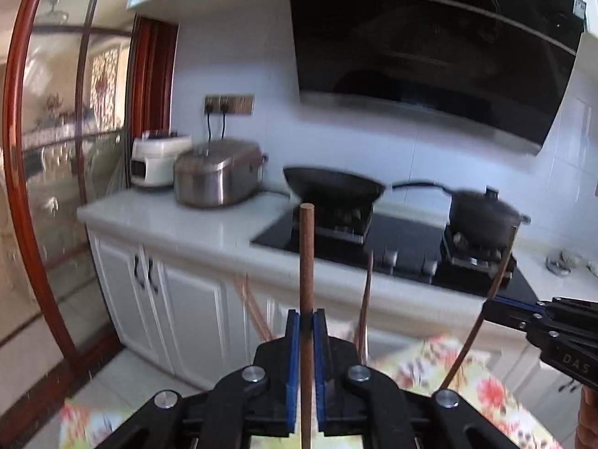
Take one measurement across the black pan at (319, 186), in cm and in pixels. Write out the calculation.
True span ≈ 25.5 cm
Edge pixels: (287, 182), (381, 195)
Span in pixels = √((381 − 287)² + (195 − 182)²) = 95 px
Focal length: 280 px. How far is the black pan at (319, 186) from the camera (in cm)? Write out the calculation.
Distance = focal length × true span ÷ span in pixels = 280 × 25.5 ÷ 95 = 75.2 cm
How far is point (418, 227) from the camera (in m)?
0.923
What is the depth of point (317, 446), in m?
0.339
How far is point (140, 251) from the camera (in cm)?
78.4
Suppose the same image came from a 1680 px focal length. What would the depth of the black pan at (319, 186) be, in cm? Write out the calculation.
Distance = focal length × true span ÷ span in pixels = 1680 × 25.5 ÷ 95 = 450.9 cm
